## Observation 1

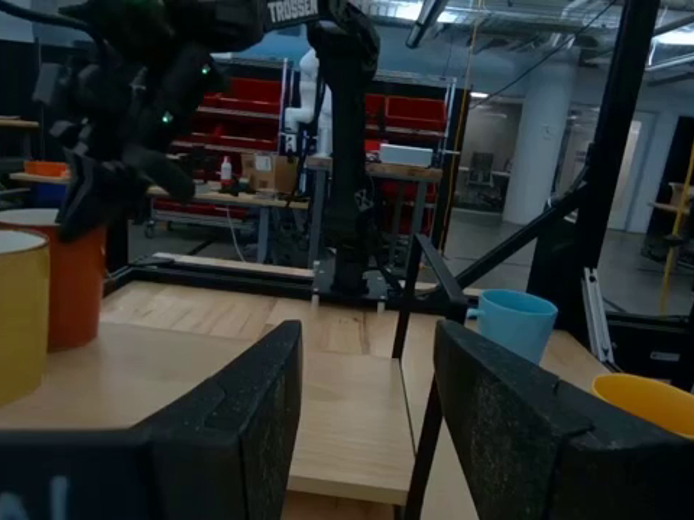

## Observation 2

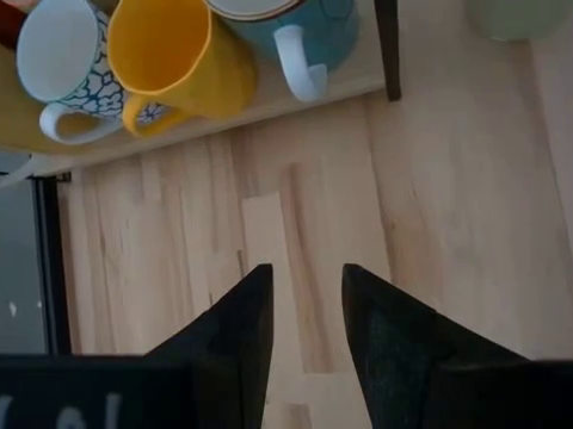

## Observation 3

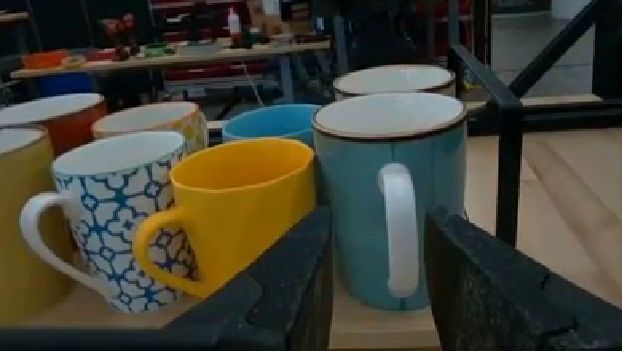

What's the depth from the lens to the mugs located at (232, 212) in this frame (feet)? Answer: roughly 0.9 feet
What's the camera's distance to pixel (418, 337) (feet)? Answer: roughly 1.0 feet
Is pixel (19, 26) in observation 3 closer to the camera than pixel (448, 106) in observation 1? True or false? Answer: false
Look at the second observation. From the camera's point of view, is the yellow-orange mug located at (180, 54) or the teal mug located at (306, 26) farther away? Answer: the yellow-orange mug
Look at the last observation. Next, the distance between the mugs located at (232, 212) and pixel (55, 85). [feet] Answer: roughly 10.9 feet
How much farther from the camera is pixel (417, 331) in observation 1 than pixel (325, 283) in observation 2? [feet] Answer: 1.1 feet
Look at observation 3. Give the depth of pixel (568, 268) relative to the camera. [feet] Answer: roughly 1.4 feet
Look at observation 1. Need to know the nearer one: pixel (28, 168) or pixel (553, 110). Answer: pixel (28, 168)
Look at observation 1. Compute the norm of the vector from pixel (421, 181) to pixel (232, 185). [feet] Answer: roughly 4.6 feet
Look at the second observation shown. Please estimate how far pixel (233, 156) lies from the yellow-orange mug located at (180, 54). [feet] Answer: roughly 0.4 feet
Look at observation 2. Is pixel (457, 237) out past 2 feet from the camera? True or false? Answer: false
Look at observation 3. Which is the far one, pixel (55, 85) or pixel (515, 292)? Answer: pixel (55, 85)
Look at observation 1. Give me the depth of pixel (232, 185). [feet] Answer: roughly 11.0 feet
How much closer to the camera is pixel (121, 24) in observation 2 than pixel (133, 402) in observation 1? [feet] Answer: 0.3 feet
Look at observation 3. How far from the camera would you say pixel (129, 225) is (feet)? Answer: roughly 1.1 feet
